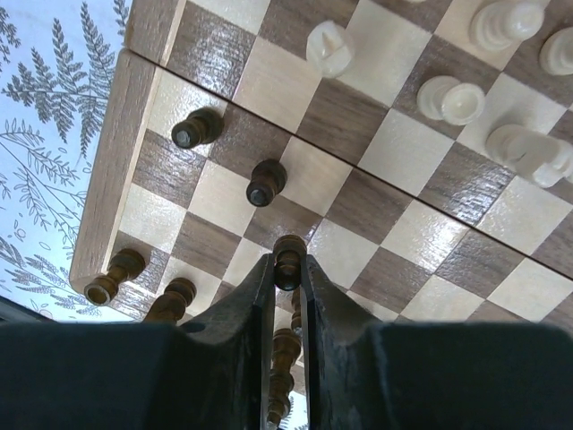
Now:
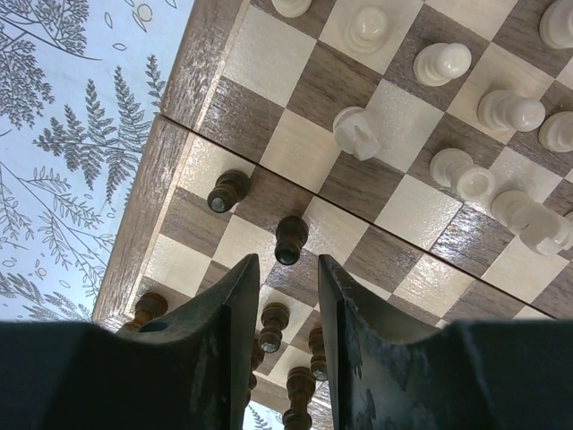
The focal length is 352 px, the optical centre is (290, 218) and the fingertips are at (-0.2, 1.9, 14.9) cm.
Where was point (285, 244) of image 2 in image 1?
[257, 183]
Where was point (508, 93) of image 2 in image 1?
[503, 3]
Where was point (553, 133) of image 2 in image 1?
[555, 52]
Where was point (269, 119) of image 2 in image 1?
[241, 49]
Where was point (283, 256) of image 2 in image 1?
[254, 196]
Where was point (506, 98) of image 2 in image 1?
[499, 6]
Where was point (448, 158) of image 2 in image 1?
[436, 84]
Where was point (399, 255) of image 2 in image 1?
[386, 202]
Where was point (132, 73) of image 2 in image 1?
[100, 10]
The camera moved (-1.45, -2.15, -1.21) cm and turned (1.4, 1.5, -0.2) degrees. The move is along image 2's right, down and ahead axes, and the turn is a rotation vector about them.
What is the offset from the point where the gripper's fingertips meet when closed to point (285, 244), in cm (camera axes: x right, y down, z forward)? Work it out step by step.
In image 1: (257, 183)
Lens distortion: small
With the camera's turn undone = (257, 183) rotated by (-1.4, -1.5, 0.2) degrees = (248, 191)
Parallax in y = 191 − 244 = -53 px
Pixels from centre = 191 − 218 = -27 px
Depth = (focal length × move down − pixels from centre × move ahead) ÷ parallax = (352 × (-2.15) − (-27) × (-1.21)) ÷ (-53) = (-756.8 − 32.67) ÷ (-53) = -789.47 ÷ (-53) = 14.9 cm
Right of the camera = (x − centre x) × depth ÷ focal length = (285 − 290) × 14.9 ÷ 352 = -0.2 cm
Down from the camera = (y − centre y) × depth ÷ focal length = (244 − 218) × 14.9 ÷ 352 = 1.1 cm
From the fingertips = (right, down, depth) − fingertips = (-0.2, 1.1, 14.9) − (-0.2, 1.9, 14.9) = (0.0, -0.8, 0.0) cm
Would closing now pinch that exact spot? maybe
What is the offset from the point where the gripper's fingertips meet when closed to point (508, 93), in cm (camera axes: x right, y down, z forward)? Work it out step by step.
In image 1: (503, 3)
Lens distortion: small
With the camera's turn undone = (503, 3) rotated by (-1.4, -1.5, 0.2) degrees = (488, 18)
Parallax in y = 18 − 93 = -75 px
Pixels from centre = 18 − 218 = -200 px
Depth = (focal length × move down − pixels from centre × move ahead) ÷ parallax = (352 × (-2.15) − (-200) × (-1.21)) ÷ (-75) = (-756.8 − 242) ÷ (-75) = -998.8 ÷ (-75) = 13.3 cm
Right of the camera ≈ 8.4 cm
Down from the camera ≈ -4.8 cm
From the fingertips = (right, down, depth) − fingertips = (8.4, -4.8, 13.3) − (-0.2, 1.9, 14.9) = (8.6, -6.7, -1.6) cm
Would closing now pinch that exact spot? no
